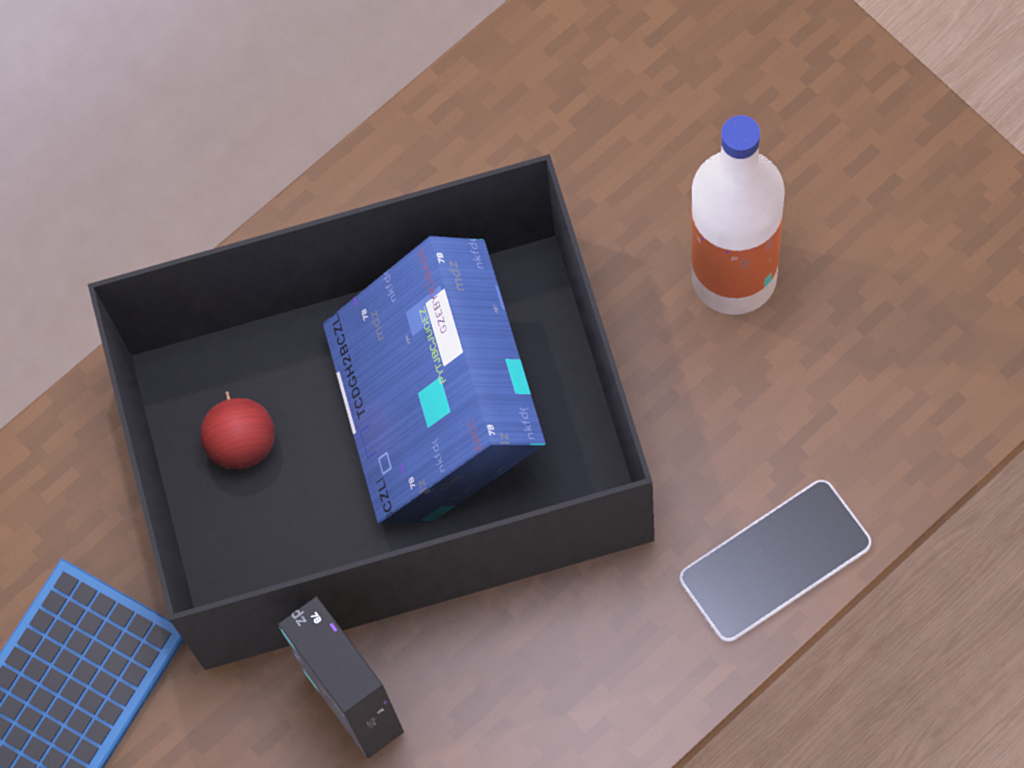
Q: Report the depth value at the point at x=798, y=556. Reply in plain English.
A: From the viewpoint of this photo, the point at x=798, y=556 is 7.7ft away.
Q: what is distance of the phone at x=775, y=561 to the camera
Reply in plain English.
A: The phone at x=775, y=561 appears at a camera distance of 7.7ft.
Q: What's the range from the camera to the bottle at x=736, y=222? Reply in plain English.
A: The distance from the camera to the bottle at x=736, y=222 is 7.4ft.
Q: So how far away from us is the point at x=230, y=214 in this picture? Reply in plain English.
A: The point at x=230, y=214 appears at a camera distance of 10.4ft.
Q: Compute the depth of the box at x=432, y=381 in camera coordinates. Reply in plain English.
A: In this image, the depth of the box at x=432, y=381 is roughly 7.5ft.
